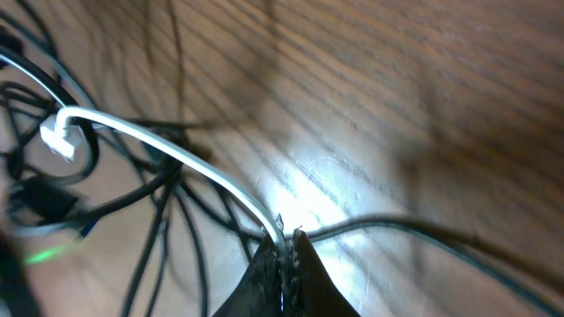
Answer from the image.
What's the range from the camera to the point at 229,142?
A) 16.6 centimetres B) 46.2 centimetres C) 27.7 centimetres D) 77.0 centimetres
A

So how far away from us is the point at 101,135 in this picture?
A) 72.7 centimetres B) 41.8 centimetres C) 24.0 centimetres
C

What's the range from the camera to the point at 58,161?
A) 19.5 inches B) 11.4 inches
B

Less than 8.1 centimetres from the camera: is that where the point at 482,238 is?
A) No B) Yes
A

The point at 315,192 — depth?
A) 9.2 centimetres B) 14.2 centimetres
B

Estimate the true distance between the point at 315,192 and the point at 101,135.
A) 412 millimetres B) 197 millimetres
B

